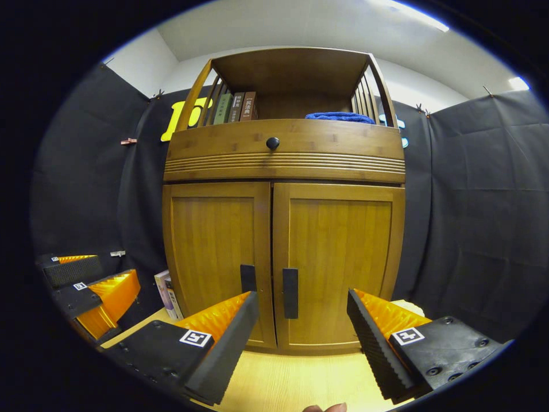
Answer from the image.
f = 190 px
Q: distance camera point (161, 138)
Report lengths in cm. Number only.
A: 78.8
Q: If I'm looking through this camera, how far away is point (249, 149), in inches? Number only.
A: 13.9
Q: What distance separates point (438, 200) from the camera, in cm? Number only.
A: 81.6
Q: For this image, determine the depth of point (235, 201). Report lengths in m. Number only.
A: 0.357
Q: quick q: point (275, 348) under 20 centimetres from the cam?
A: No
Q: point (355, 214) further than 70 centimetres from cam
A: No
